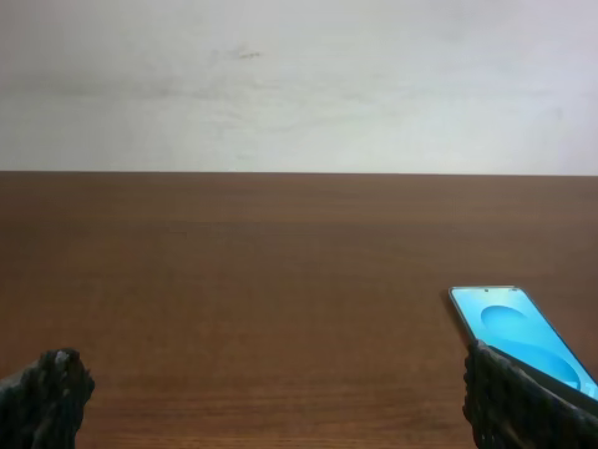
Roughly how far is the spot at (558, 255) from the spot at (495, 399) in the actual scene?
=> approximately 17.2 inches
Could you work out the distance between the spot at (76, 181) and the spot at (303, 59)?
=> approximately 14.4 inches
Distance of the spot at (495, 399) from the lens?
=> approximately 3.4 inches
In this picture, how far from the camera is the spot at (558, 255)?
=> approximately 17.7 inches
which is nearer, the spot at (76, 181) or the spot at (82, 280)
=> the spot at (82, 280)
What distance separates the spot at (234, 140) from the camera?
=> approximately 23.2 inches
Given 9.9 inches, is the spot at (303, 59) nearer the camera than that?
=> no
Guess how far the spot at (462, 39) is from the lens.
=> approximately 21.2 inches
